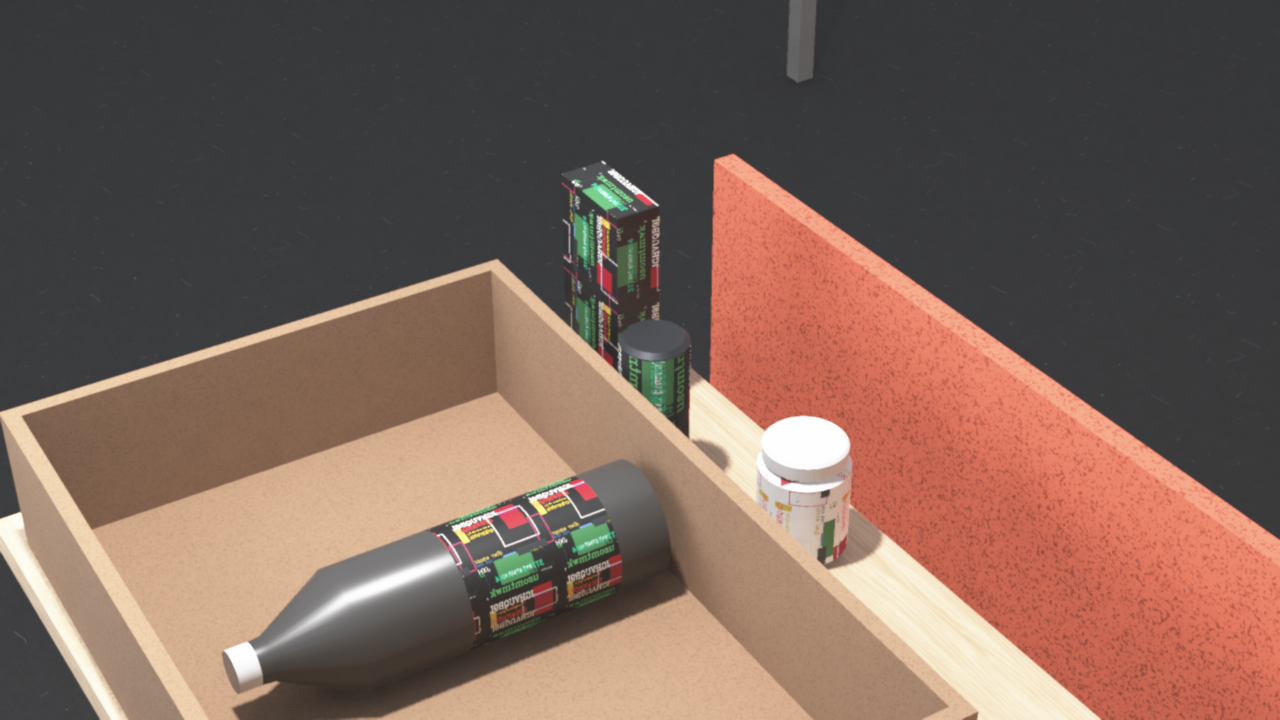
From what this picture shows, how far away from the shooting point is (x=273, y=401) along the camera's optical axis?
1570 mm

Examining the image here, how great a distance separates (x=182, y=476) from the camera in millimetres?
1559

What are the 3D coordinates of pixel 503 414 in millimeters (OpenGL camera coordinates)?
(-110, -44, -1660)

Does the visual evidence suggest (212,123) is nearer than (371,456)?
No

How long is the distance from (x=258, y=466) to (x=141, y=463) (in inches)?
3.81

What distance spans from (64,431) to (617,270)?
0.425m

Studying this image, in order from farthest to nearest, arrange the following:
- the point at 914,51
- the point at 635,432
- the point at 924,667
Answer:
1. the point at 914,51
2. the point at 635,432
3. the point at 924,667

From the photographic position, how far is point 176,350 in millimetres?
2931

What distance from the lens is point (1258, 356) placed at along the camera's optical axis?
2.909 meters

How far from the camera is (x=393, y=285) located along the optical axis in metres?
3.074

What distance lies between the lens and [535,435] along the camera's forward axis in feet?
5.366

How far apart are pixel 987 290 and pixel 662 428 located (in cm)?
169.5

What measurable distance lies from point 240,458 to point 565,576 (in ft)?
1.042

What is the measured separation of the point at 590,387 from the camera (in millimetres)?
1522

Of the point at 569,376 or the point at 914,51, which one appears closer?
the point at 569,376

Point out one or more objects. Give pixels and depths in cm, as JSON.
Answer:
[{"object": "box", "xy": [608, 256], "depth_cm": 157.9}, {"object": "jar", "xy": [807, 483], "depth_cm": 145.7}]

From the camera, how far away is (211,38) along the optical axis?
3786 millimetres

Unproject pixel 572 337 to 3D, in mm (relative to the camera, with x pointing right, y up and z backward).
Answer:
(-50, 17, -1540)
